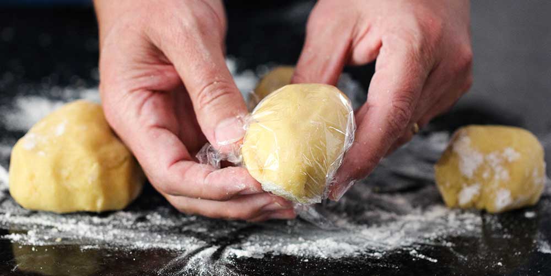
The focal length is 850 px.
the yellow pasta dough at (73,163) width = 90 millimeters
